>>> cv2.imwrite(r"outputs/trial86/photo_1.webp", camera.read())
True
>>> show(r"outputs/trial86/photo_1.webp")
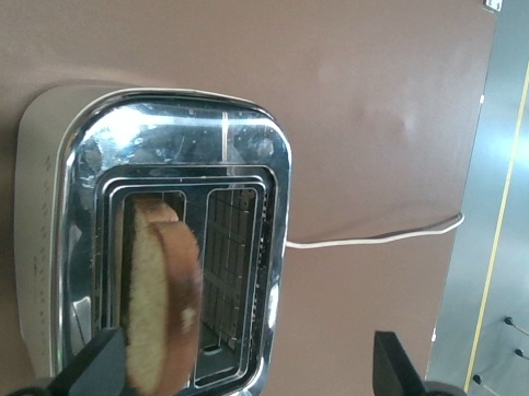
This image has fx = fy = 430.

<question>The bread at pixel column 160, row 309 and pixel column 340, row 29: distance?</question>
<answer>Roughly 17.3 in.</answer>
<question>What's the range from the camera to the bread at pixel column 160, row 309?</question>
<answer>Roughly 8.8 in.</answer>
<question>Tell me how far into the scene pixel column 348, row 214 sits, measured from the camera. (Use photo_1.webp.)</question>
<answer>Roughly 24.5 in.</answer>
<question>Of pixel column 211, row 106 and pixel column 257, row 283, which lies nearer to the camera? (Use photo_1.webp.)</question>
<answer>Pixel column 211, row 106.</answer>
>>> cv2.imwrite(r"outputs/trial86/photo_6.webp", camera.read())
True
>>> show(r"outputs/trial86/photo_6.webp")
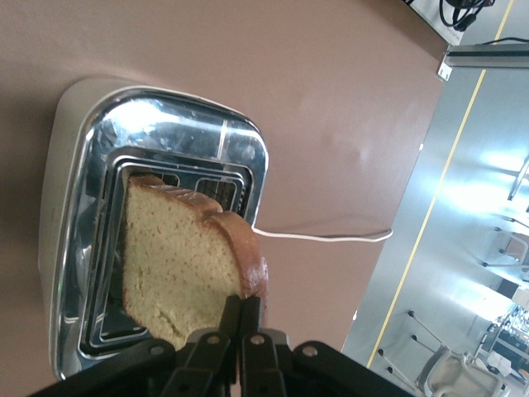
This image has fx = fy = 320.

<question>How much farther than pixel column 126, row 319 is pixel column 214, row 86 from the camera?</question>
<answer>Roughly 6.3 in.</answer>
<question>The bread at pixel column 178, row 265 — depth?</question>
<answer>Roughly 7.5 in.</answer>
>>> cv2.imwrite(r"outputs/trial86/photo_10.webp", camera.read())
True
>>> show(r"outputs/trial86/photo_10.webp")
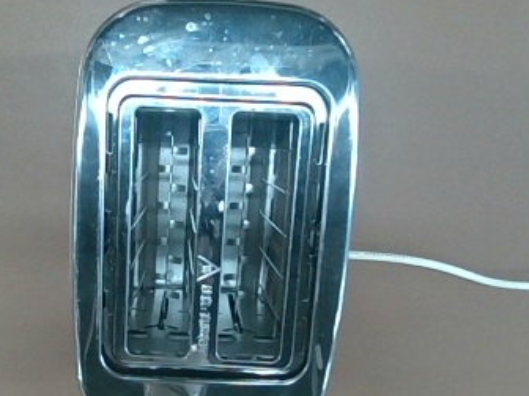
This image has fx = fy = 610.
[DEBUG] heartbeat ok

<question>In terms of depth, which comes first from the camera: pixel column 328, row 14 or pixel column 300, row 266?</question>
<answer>Pixel column 300, row 266.</answer>
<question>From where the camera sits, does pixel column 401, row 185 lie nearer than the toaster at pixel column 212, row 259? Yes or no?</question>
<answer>No.</answer>
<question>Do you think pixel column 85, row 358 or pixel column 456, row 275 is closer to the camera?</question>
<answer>Pixel column 85, row 358.</answer>
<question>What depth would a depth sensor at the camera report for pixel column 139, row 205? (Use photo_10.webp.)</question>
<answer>Roughly 14.8 in.</answer>
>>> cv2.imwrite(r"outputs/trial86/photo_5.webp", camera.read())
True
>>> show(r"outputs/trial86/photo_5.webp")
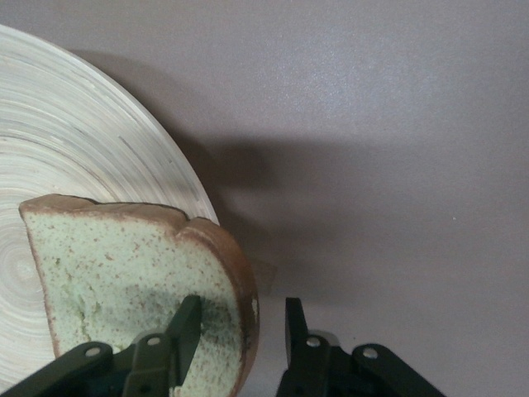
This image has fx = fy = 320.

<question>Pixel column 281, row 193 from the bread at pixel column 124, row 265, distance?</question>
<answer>Roughly 3.8 in.</answer>
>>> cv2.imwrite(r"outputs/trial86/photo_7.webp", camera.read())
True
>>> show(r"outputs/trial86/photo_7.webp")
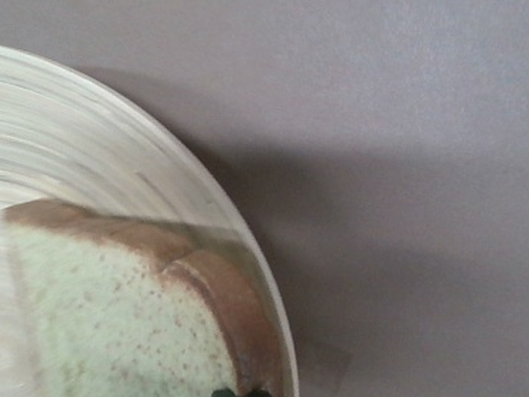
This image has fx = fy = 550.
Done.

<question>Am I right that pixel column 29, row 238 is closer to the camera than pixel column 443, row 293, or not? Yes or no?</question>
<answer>Yes.</answer>
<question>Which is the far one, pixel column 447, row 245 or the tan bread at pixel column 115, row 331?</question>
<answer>Pixel column 447, row 245.</answer>
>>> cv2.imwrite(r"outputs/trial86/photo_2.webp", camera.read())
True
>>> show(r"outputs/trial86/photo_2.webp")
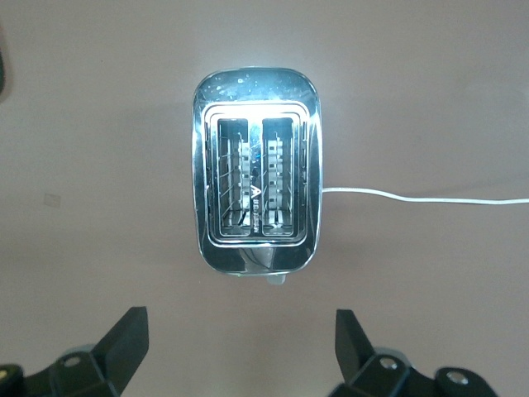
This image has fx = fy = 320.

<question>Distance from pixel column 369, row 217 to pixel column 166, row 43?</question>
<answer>Roughly 18.0 in.</answer>
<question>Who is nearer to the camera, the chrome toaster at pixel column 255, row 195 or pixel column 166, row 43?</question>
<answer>The chrome toaster at pixel column 255, row 195.</answer>
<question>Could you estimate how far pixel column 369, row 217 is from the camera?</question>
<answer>Roughly 22.4 in.</answer>
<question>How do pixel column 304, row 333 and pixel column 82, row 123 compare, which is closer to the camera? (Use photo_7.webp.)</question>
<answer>Pixel column 82, row 123.</answer>
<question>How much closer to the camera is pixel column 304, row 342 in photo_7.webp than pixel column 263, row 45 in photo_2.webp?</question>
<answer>10.8 in.</answer>
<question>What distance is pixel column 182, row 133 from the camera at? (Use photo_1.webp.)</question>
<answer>Roughly 9.6 in.</answer>
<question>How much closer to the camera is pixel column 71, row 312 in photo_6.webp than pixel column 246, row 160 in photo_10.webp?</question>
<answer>8.0 in.</answer>
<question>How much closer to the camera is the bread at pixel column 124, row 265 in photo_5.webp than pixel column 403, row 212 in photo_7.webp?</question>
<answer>2.8 in.</answer>
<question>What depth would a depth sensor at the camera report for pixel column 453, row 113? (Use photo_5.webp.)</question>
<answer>Roughly 7.0 in.</answer>
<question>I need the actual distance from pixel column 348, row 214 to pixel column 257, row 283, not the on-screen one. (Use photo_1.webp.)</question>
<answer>Roughly 13.3 in.</answer>
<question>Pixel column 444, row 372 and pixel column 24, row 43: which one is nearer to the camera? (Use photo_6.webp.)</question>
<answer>Pixel column 24, row 43.</answer>
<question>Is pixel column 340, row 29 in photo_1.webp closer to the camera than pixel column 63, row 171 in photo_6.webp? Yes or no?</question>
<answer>No.</answer>
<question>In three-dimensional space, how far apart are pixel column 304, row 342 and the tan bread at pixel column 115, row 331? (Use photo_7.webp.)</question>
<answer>Roughly 3.8 in.</answer>
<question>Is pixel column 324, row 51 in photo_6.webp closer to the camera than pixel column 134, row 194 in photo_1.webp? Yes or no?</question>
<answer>No.</answer>
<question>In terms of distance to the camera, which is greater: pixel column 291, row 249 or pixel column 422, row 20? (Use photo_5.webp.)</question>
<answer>Pixel column 291, row 249.</answer>
